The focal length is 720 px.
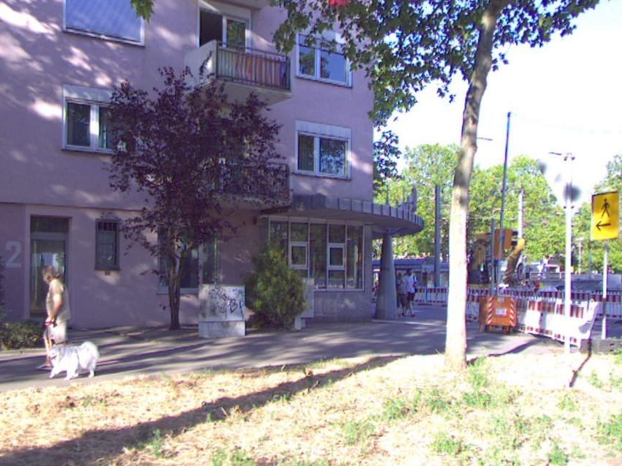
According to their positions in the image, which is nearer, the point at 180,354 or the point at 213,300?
the point at 180,354

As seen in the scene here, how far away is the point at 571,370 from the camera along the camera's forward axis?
10.6 metres

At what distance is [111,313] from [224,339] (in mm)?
4269

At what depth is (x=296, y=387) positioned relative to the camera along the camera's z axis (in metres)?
8.49

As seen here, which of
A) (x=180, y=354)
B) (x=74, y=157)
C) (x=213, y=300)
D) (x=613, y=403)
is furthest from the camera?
(x=74, y=157)

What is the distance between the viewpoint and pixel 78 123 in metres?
17.5

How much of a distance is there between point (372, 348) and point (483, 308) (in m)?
9.07

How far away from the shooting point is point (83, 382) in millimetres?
8713

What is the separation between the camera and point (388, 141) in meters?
47.8

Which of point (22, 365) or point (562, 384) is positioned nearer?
point (562, 384)

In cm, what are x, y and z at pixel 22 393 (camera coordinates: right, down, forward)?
(-332, 178, 787)

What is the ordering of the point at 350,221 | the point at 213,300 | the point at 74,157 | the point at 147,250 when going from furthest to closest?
the point at 350,221 > the point at 147,250 > the point at 74,157 > the point at 213,300

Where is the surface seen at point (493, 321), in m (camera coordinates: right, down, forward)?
(6.06, 2.89, 25.30)

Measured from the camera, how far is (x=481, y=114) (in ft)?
35.7

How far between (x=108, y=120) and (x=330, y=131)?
6999 mm

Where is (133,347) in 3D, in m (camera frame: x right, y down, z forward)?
(-3.34, 2.05, 13.14)

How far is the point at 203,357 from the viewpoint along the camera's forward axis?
11.9m

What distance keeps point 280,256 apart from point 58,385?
33.2 ft

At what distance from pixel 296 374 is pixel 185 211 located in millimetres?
7774

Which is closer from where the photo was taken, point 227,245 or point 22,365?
point 22,365

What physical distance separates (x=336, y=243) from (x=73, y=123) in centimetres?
868

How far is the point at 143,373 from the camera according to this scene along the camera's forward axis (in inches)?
372

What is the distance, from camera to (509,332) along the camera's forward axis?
68.5 ft
